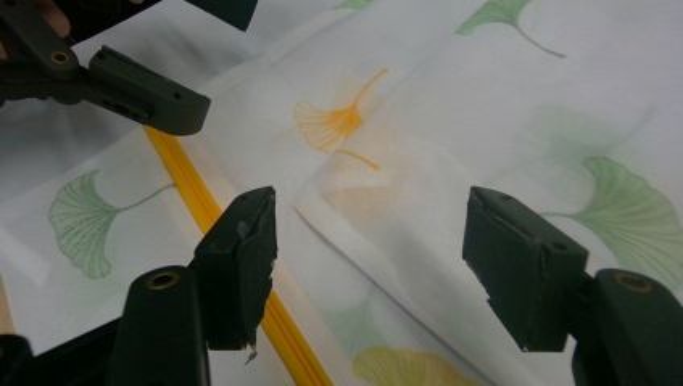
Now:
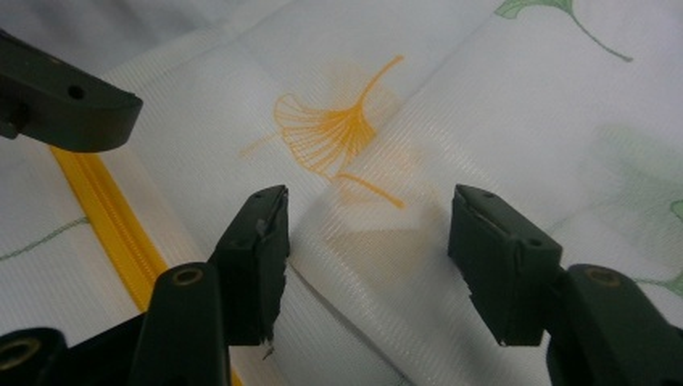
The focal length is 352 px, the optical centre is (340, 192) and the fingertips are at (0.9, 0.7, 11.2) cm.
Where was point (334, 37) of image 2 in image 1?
[339, 60]
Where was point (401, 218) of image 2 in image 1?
[379, 179]
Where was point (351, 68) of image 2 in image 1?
[350, 80]
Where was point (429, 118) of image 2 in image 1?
[403, 110]
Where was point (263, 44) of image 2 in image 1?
[288, 68]
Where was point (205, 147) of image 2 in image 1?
[248, 138]
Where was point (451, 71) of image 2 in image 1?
[421, 76]
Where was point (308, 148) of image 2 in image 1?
[317, 136]
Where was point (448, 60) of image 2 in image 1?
[419, 69]
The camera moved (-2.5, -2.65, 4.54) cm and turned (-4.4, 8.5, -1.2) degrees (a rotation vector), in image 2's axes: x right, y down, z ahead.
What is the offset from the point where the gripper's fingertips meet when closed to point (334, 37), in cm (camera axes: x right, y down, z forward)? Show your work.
Same point in image 1: (339, 60)
Lens distortion: small
With the camera's turn undone = (339, 60) rotated by (4.4, -8.5, 1.2) degrees = (289, 26)
Parallax in x = 289 − 334 = -45 px
Pixels from centre = 289 − 340 = -51 px
Depth = (focal length × move right − pixels from centre × move ahead) ÷ parallax = (352 × (-2.5) − (-51) × 4.54) ÷ (-45) = (-880 − (-231.54)) ÷ (-45) = -648.46 ÷ (-45) = 14.4 cm
Right of the camera = (x − centre x) × depth ÷ focal length = (334 − 340) × 14.4 ÷ 352 = -0.2 cm
Down from the camera = (y − centre y) × depth ÷ focal length = (37 − 192) × 14.4 ÷ 352 = -6.3 cm
From the fingertips = (right, down, depth) − fingertips = (-0.2, -6.3, 14.4) − (0.9, 0.7, 11.2) = (-1.1, -7.0, 3.2) cm
Is that point where the fingertips would close? no
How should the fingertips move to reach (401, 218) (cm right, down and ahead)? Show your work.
Same point in image 1: (379, 179)
Lens distortion: small
With the camera's turn undone = (379, 179) rotated by (4.4, -8.5, 1.2) degrees = (327, 152)
Parallax in x = 327 − 401 = -74 px
Pixels from centre = 327 − 340 = -13 px
Depth = (focal length × move right − pixels from centre × move ahead) ÷ parallax = (352 × (-2.5) − (-13) × 4.54) ÷ (-74) = (-880 − (-59.02)) ÷ (-74) = -820.98 ÷ (-74) = 11.1 cm
Right of the camera = (x − centre x) × depth ÷ focal length = (401 − 340) × 11.1 ÷ 352 = 1.9 cm
Down from the camera = (y − centre y) × depth ÷ focal length = (218 − 192) × 11.1 ÷ 352 = 0.8 cm
From the fingertips = (right, down, depth) − fingertips = (1.9, 0.8, 11.1) − (0.9, 0.7, 11.2) = (1.0, 0.1, -0.1) cm
Is that point where the fingertips would close? yes
